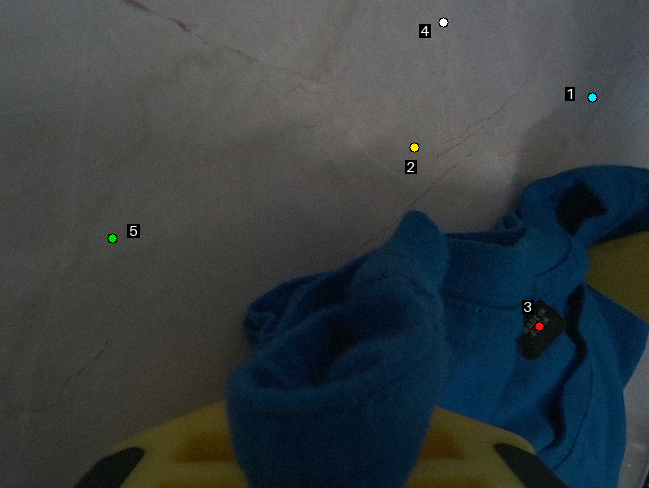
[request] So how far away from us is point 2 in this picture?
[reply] Approximately 11.9 cm.
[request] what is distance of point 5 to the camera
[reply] Approximately 6.9 cm.
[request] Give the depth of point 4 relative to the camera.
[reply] Approximately 12.2 cm.
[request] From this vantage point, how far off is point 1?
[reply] Approximately 20.7 cm.
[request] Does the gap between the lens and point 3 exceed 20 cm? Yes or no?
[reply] No.
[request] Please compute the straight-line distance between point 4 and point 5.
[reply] Approximately 10.9 cm.
